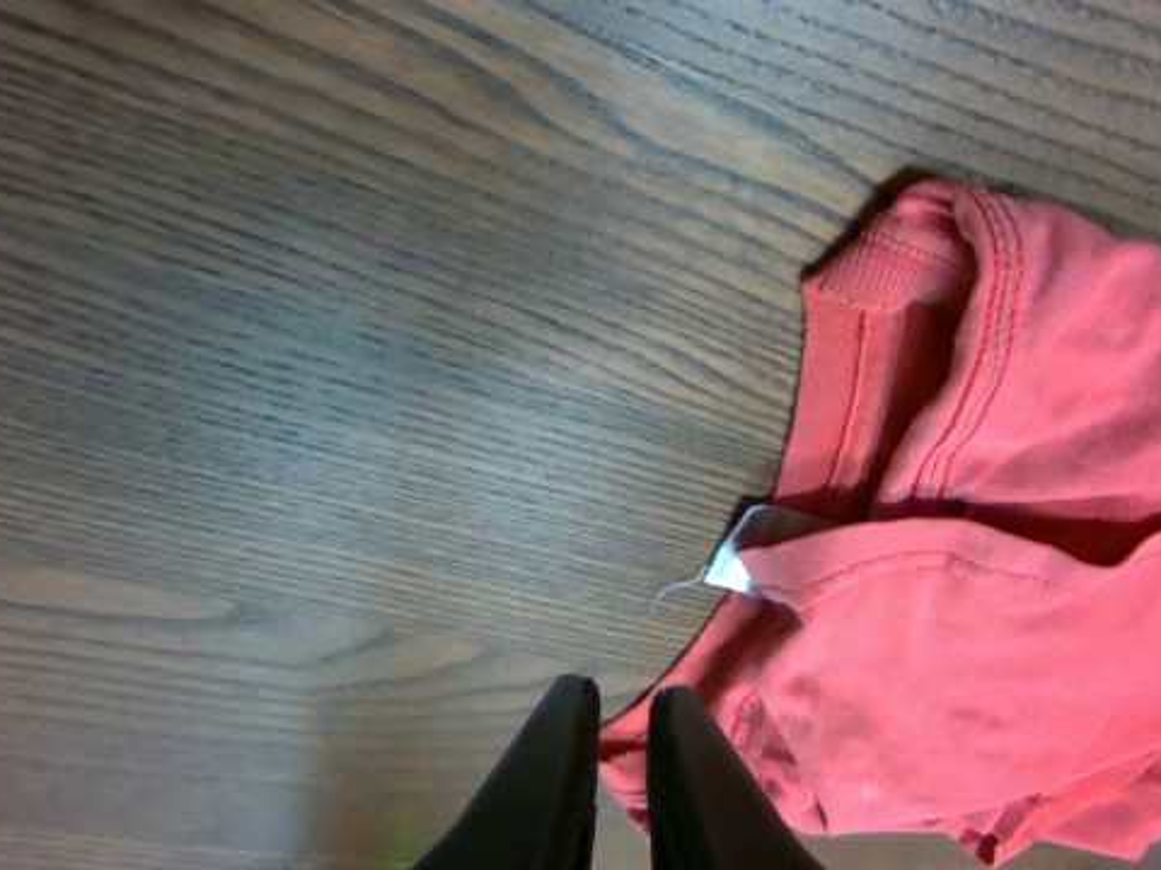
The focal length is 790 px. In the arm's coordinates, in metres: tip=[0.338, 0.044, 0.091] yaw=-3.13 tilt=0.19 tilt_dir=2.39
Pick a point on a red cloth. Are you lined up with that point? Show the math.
Red cloth: at (1038, 663)
Spot straight below the gripper: (564, 343)
Error right in the picture ≈ 0.144 m
Error up in the picture ≈ -0.115 m
Picture right, in the arm's axes = (cos(yaw), sin(yaw)) = (cos(-3.13), sin(-3.13)) = (-1.000, -0.012)
Picture up, in the arm's axes = (-sin(yaw), cos(yaw)) = (0.012, -1.000)
Move = error right × picture right + error up × picture up = 0.144 × (-1.000, -0.012) + (-0.115) × (0.012, -1.000) = (-0.145, 0.113) m
Goal = tip + move = (0.338, 0.044) + (-0.145, 0.113) = (0.193, 0.157) m
Distance to move = √((-0.145)² + 0.113²) = 0.184 m
Lined up (within 0.02 m)? 0.184 ≥ 0.02, so no
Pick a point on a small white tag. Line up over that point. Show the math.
Small white tag: at (767, 523)
Spot straight below the gripper: (564, 343)
Error right in the picture ≈ 0.051 m
Error up in the picture ≈ -0.056 m
Picture right, in the arm's axes = (cos(yaw), sin(yaw)) = (cos(-3.13), sin(-3.13)) = (-1.000, -0.012)
Picture up, in the arm's axes = (-sin(yaw), cos(yaw)) = (0.012, -1.000)
Move = error right × picture right + error up × picture up = 0.051 × (-1.000, -0.012) + (-0.056) × (0.012, -1.000) = (-0.052, 0.055) m
Goal = tip + move = (0.338, 0.044) + (-0.052, 0.055) = (0.286, 0.099) m
Distance to move = √((-0.052)² + 0.055²) = 0.076 m
Already lined up (within 0.02 m)? 0.076 ≥ 0.02, so no
